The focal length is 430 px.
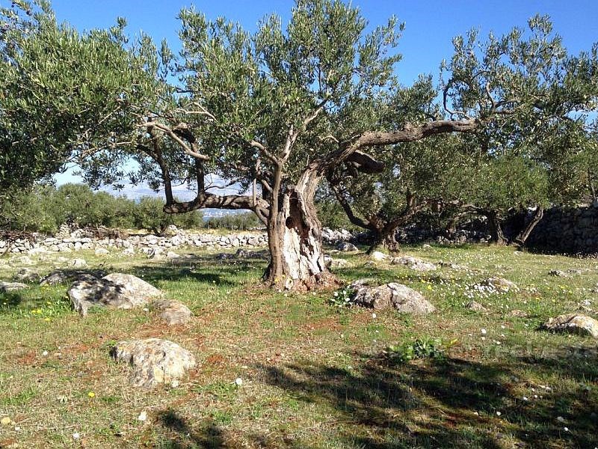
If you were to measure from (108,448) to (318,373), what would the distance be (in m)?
3.57

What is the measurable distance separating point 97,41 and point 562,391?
12.2 metres

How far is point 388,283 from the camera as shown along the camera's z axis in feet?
41.7

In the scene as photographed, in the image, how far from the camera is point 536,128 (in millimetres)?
13393

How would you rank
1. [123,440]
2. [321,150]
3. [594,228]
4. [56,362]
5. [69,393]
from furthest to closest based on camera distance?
[594,228] → [321,150] → [56,362] → [69,393] → [123,440]

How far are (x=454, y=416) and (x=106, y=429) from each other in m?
4.82

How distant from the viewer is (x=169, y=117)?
11.2 metres

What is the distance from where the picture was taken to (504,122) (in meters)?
13.6

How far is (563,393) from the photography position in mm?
6727

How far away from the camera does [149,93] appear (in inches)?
403

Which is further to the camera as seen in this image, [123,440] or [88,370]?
[88,370]

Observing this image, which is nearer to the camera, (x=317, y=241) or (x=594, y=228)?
(x=317, y=241)

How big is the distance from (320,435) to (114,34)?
1141 centimetres

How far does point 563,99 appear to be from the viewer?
12736 mm

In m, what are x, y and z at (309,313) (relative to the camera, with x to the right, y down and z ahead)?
(0.29, 2.37, 11.50)

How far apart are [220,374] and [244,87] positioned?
279 inches

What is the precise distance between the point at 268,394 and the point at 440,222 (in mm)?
31935

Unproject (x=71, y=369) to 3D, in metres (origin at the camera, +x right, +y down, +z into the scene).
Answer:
(-4.16, 2.64, 7.86)

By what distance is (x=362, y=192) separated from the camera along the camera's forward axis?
24.5 meters

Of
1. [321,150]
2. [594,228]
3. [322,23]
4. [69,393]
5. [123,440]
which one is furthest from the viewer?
[594,228]

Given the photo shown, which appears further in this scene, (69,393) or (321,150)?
(321,150)

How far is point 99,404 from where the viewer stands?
21.4ft

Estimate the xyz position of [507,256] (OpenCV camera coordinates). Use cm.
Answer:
(1377, 210, 2840)
